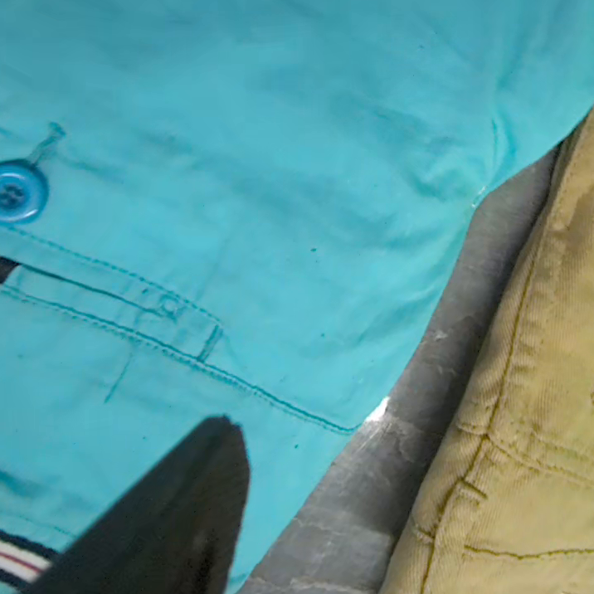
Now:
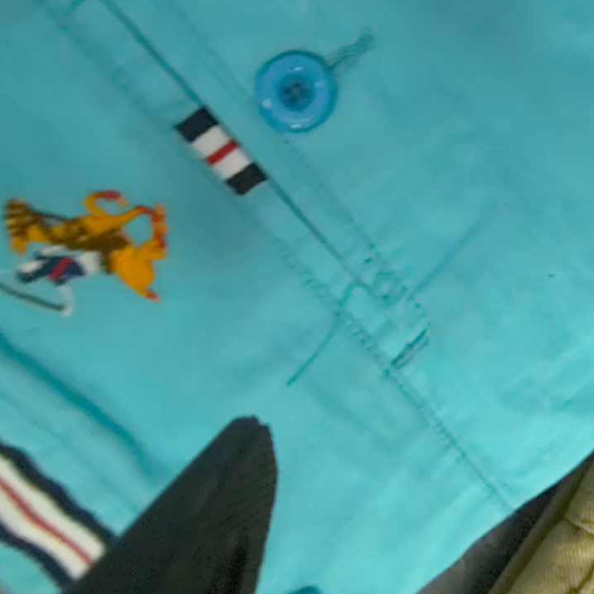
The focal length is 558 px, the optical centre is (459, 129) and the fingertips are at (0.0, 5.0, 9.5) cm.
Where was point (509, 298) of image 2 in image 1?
[280, 278]
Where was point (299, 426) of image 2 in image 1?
[129, 427]
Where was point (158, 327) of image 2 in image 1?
out of view
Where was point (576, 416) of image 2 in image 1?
[374, 342]
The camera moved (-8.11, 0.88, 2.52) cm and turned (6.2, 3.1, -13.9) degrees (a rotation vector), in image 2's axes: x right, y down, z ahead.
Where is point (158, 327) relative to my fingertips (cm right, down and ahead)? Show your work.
In image 1: out of view, so can't triangulate
Estimated depth ≈ 11.8 cm
Right of the camera ≈ -6.4 cm
Down from the camera ≈ 3.9 cm
Offset = (right, down, depth) - fingertips = (-6.4, 3.9, 11.8) - (0.0, 5.0, 9.5) = (-6.4, -1.1, 2.3) cm
If I closed now, would that point be between the fingertips? no
